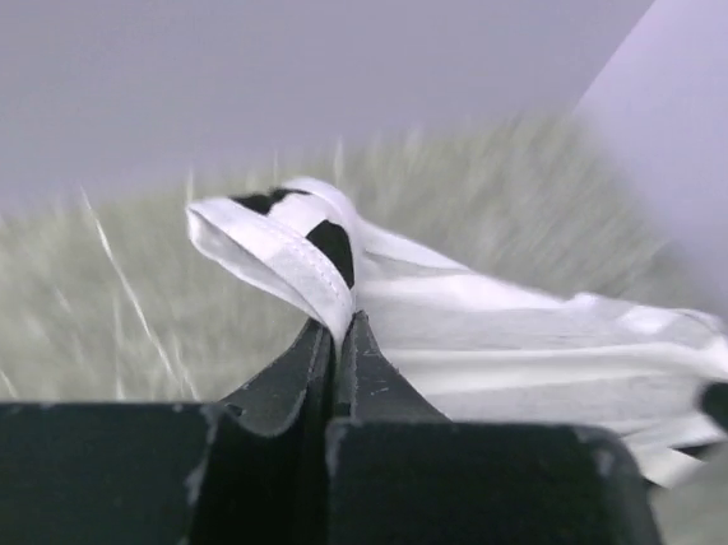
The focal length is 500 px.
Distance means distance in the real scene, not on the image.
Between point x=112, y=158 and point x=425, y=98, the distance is 306 millimetres.
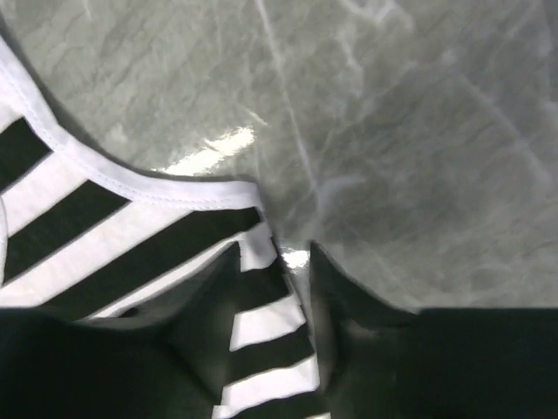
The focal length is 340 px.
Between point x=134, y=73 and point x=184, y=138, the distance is 33 millimetres.
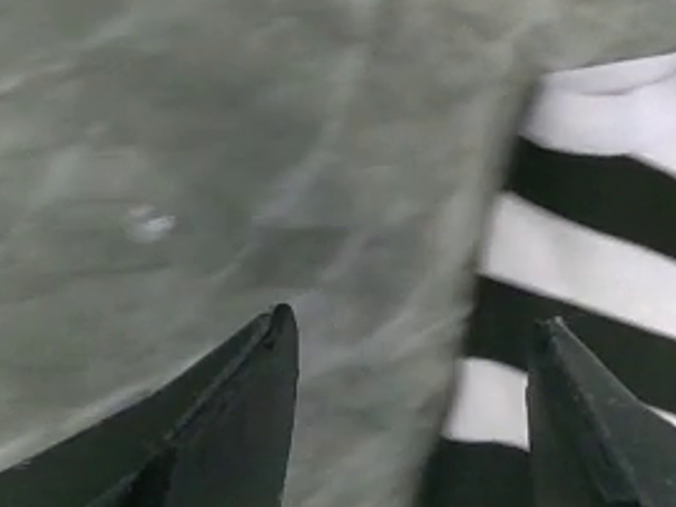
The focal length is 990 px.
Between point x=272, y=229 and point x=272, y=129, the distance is 20 millimetres.
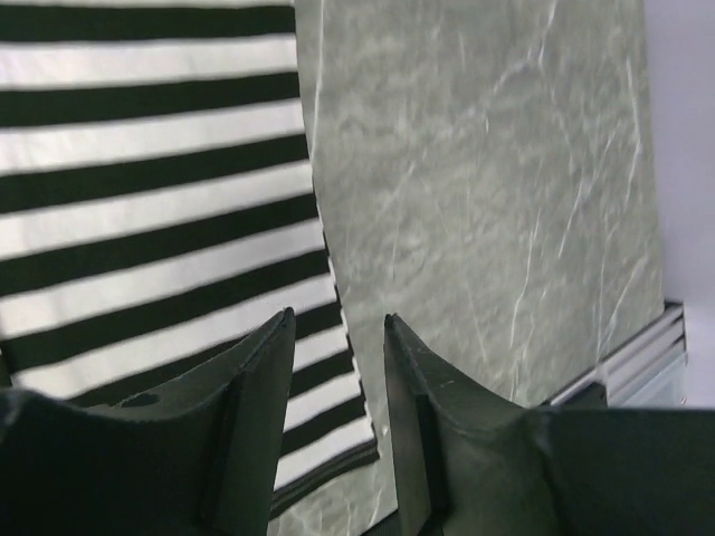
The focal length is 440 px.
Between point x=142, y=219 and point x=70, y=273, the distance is 45 millimetres.
